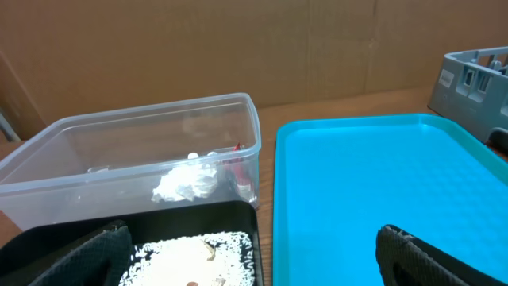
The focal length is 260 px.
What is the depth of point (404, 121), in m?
0.474
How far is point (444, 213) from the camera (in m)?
0.293
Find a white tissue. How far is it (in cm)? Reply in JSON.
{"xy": [189, 182], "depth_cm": 28.4}
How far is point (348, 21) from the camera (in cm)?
53.5
